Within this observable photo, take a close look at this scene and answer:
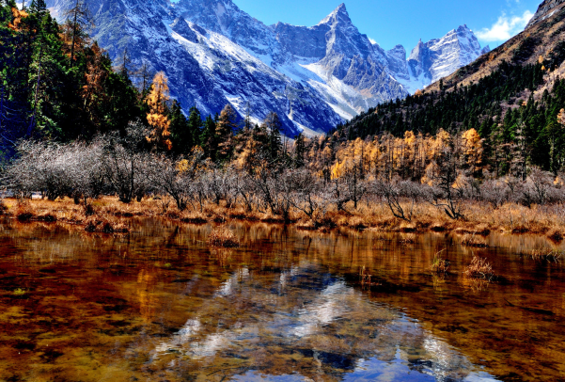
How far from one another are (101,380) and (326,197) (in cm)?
2864

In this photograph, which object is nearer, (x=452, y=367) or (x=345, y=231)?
(x=452, y=367)

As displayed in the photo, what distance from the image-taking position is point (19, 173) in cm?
2828

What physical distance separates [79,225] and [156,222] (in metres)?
6.45

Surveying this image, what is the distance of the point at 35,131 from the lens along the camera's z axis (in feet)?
128

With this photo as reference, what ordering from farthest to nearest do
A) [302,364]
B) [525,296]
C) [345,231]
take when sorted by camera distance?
[345,231], [525,296], [302,364]

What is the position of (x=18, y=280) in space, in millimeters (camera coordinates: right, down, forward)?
(-8140, 2767, 10555)

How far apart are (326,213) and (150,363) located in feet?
98.2

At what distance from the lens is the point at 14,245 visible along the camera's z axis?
15.8 m

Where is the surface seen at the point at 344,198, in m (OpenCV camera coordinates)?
(6.75, 0.87, 37.28)

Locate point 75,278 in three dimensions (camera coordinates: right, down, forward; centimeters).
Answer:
(-676, 287, 1120)

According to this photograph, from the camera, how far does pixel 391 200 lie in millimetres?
39125

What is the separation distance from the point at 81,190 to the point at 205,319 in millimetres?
27489

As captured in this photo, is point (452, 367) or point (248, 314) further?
point (248, 314)

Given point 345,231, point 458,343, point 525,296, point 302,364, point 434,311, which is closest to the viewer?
point 302,364

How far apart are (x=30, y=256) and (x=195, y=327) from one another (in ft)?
32.8

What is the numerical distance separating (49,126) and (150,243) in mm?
29344

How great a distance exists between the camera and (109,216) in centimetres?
2602

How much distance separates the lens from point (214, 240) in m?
20.1

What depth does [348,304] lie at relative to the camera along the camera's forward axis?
1064cm

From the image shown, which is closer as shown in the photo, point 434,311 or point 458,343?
point 458,343

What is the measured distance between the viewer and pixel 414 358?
7.23 metres

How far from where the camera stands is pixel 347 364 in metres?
6.78
